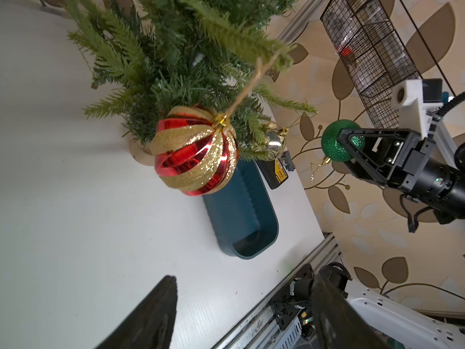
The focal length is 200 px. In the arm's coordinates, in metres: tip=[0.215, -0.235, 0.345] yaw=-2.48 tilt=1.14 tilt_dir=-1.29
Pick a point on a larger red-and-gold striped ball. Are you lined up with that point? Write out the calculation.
Larger red-and-gold striped ball: at (194, 149)
Spot straight below the gripper: (117, 295)
Gap right in the picture ~ -0.025 m (measured in the arm's xy plane; from this camera angle, the point appears right of the landing spot)
Gap up in the picture ~ 0.084 m
Picture right, in the arm's axes = (cos(yaw), sin(yaw)) = (cos(-2.48), sin(-2.48)) = (-0.789, -0.614)
Picture up, in the arm's axes = (-sin(yaw), cos(yaw)) = (0.614, -0.789)
Move = gap right * picture right + gap up * picture up = -0.025 * (-0.789, -0.614) + 0.084 * (0.614, -0.789) = (0.071, -0.051) m
Target = tip + move = (0.215, -0.235) + (0.071, -0.051) = (0.286, -0.286) m
Length of the move = sqrt(0.071**2 + (-0.051)**2) = 0.087 m
Lined up (within 0.02 m)? 0.087 >= 0.02, so no
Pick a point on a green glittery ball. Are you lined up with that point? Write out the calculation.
Green glittery ball: at (334, 150)
Spot straight below the gripper: (117, 295)
Gap right in the picture ~ 0.177 m
Gap up in the picture ~ 0.169 m
Picture right, in the arm's axes = (cos(yaw), sin(yaw)) = (cos(-2.48), sin(-2.48)) = (-0.789, -0.614)
Picture up, in the arm's axes = (-sin(yaw), cos(yaw)) = (0.614, -0.789)
Move = gap right * picture right + gap up * picture up = 0.177 * (-0.789, -0.614) + 0.169 * (0.614, -0.789) = (-0.036, -0.242) m
Target = tip + move = (0.215, -0.235) + (-0.036, -0.242) = (0.179, -0.477) m
Length of the move = sqrt((-0.036)**2 + (-0.242)**2) = 0.245 m
Lined up (within 0.02 m)? 0.245 >= 0.02, so no
